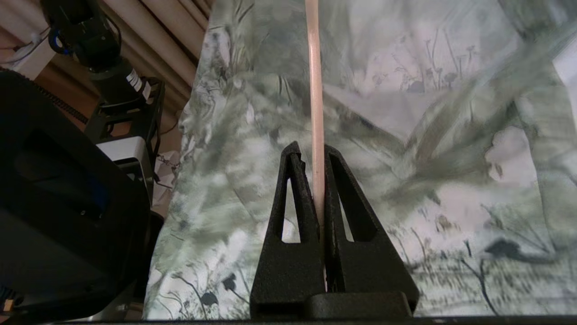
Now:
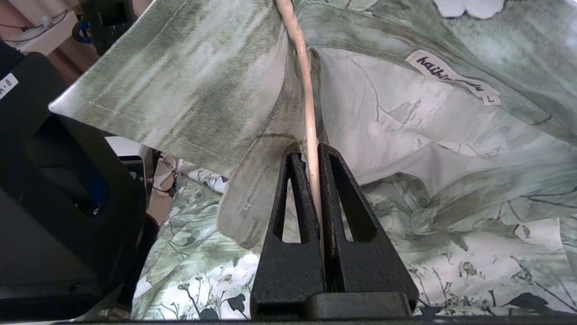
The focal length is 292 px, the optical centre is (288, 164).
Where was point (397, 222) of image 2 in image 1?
[376, 185]
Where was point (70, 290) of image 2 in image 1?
[87, 290]
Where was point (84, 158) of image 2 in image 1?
[78, 167]
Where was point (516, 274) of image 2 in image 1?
[488, 221]
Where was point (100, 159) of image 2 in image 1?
[95, 165]
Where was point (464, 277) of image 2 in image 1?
[441, 231]
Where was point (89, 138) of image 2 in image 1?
[78, 147]
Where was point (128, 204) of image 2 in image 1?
[130, 205]
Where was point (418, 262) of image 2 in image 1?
[396, 222]
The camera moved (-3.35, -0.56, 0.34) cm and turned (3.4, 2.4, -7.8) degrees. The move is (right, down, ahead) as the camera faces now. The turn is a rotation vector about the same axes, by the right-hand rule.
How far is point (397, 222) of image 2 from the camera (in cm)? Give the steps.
Same point in image 1: (376, 185)
Lens distortion: small
Corrected for the turn = (376, 185) rotated by (-3.4, -2.4, 7.8) degrees = (359, 213)
Disparity in x = 359 - 397 = -38 px
Pixels from centre = 359 - 288 = 71 px
Depth = (focal length × move right - pixels from centre × move ahead) / disparity = (292 × (-3.35) - 71 × 0.34) / (-38) = (-978.2 - 24.14) / (-38) = -1002.34 / (-38) = 26.4 cm
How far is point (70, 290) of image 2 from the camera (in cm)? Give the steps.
Same point in image 1: (87, 290)
Lens distortion: small
Corrected for the turn = (87, 290) rotated by (-3.4, -2.4, 7.8) degrees = (45, 284)
Disparity in x = 45 - 70 = -25 px
Pixels from centre = 45 - 288 = -243 px
Depth = (focal length × move right - pixels from centre × move ahead) / disparity = (292 × (-3.35) - (-243) × 0.34) / (-25) = (-978.2 - (-82.62)) / (-25) = -895.58 / (-25) = 35.8 cm
